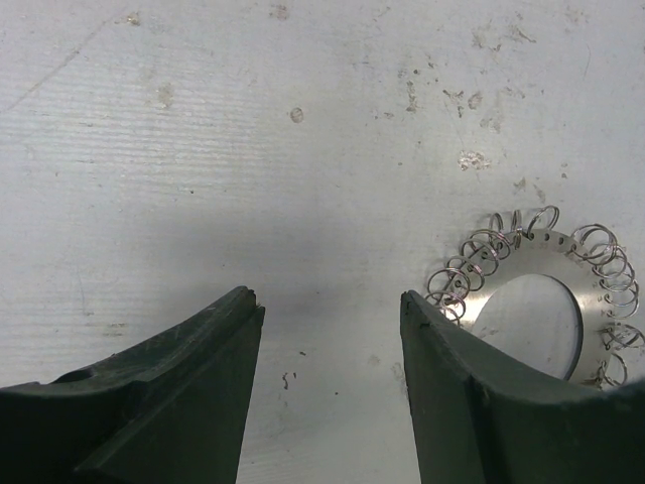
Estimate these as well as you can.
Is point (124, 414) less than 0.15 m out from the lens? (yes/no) Yes.
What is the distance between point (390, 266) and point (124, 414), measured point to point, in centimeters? 18.0
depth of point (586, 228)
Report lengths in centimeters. 26.5
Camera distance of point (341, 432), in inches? 9.1
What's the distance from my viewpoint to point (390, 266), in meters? 0.230
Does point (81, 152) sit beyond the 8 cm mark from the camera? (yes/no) Yes.
